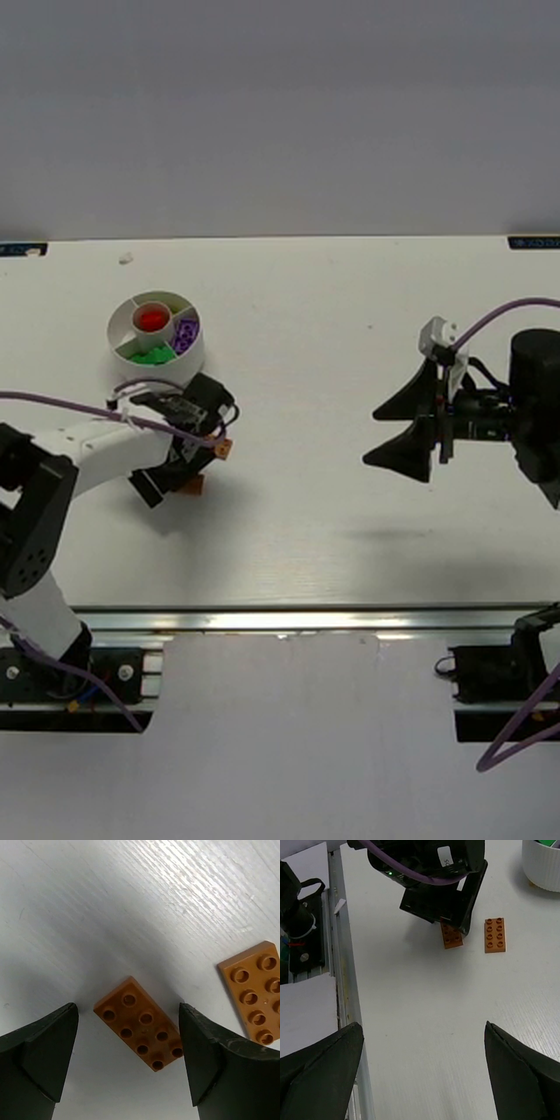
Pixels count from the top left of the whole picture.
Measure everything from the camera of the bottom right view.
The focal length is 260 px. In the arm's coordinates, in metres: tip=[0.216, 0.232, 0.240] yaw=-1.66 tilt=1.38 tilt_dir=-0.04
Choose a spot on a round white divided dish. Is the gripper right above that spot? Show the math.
Round white divided dish: at (555, 872)
Going straight down, the gripper lands at: (464, 1092)
Gap right in the picture ~ 0.159 m
Gap up in the picture ~ 0.306 m
Picture right, in the arm's axes = (cos(yaw), sin(yaw)) = (cos(-1.66), sin(-1.66)) = (-0.089, -0.996)
Picture up, in the arm's axes = (-sin(yaw), cos(yaw)) = (0.996, -0.089)
Move = gap right * picture right + gap up * picture up = 0.159 * (-0.089, -0.996) + 0.306 * (0.996, -0.089) = (0.291, -0.186) m
Goal = tip + move = (0.216, 0.232) + (0.291, -0.186) = (0.507, 0.046) m
Distance to move = sqrt(0.291**2 + (-0.186)**2) = 0.345 m
Lined up (within 0.02 m)? 0.345 >= 0.02, so no
